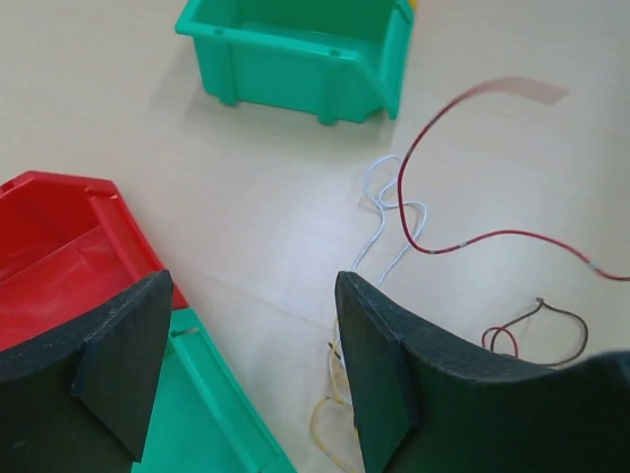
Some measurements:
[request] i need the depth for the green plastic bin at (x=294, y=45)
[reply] Its depth is about 0.319 m.
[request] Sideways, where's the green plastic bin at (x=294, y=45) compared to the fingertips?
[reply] About 0.024 m to the right.
